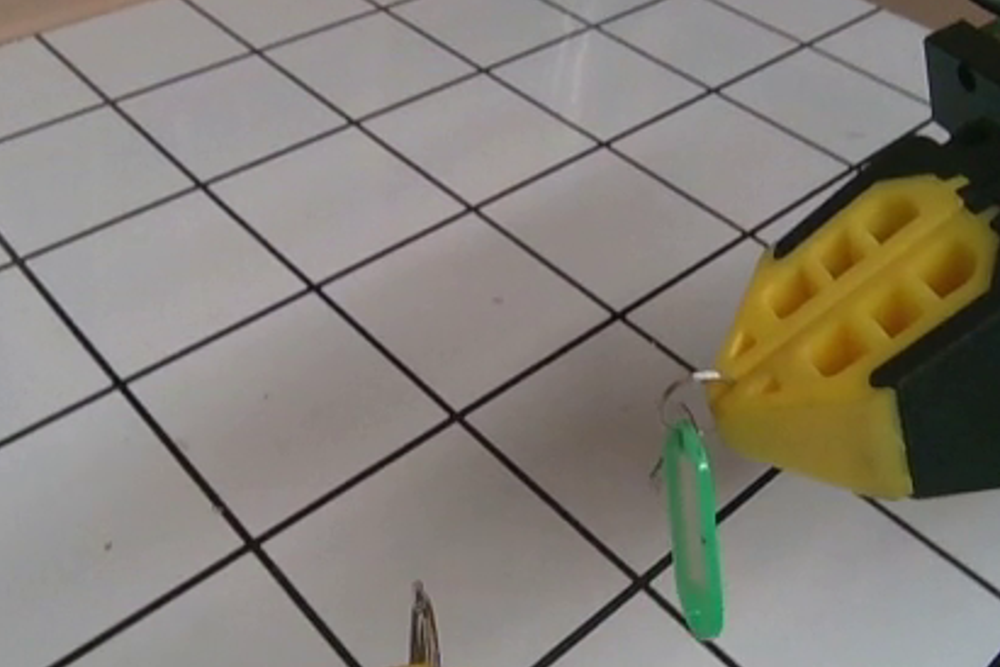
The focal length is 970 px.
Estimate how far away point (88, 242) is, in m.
0.463
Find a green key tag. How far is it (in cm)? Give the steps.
Location: (684, 463)
Edge pixels: (682, 422), (706, 640)
Apparent span = sqrt((706 - 682)^2 + (640 - 422)^2) = 219 px
Actual span ≈ 5.0 cm
Distance = focal length * actual span / apparent span = 970 * 5.0 / 219 = 22.1 cm
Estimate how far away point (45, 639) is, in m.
0.321
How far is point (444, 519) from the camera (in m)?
0.362
